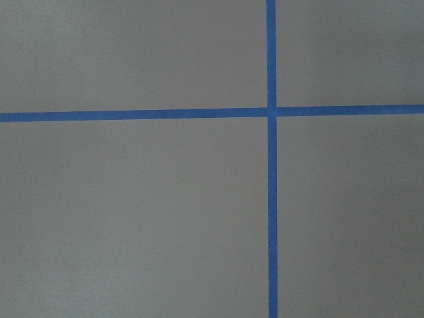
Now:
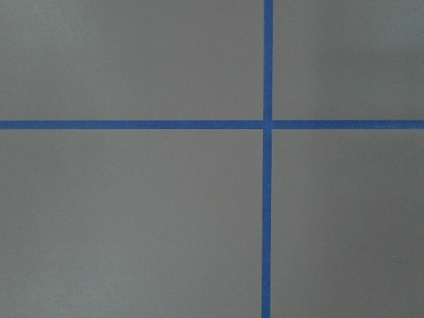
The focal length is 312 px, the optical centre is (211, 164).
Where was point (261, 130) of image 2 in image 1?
[265, 118]
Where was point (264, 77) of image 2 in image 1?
[268, 63]
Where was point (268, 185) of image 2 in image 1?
[274, 174]
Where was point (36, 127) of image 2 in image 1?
[35, 119]
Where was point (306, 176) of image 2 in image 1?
[312, 164]
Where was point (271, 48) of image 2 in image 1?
[275, 33]
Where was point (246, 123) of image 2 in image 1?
[249, 111]
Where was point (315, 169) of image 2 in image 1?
[321, 157]
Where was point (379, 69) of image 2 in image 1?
[386, 53]
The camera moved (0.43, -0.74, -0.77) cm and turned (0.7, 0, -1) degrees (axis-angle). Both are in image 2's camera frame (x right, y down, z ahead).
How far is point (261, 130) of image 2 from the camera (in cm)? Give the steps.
Same point in image 1: (265, 118)
Lens distortion: small
With the camera's turn undone = (265, 118) rotated by (-0.7, 0, 1) degrees = (266, 123)
Parallax in y = 123 - 130 = -7 px, too small to triangulate
Estimated depth ≈ 35.4 cm
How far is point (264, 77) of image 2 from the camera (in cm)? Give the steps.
Same point in image 1: (268, 63)
Lens distortion: small
With the camera's turn undone = (268, 63) rotated by (-0.7, 0, 1) degrees = (269, 68)
Parallax in y = 68 - 77 = -9 px, too small to triangulate
Estimated depth ≈ 35.1 cm
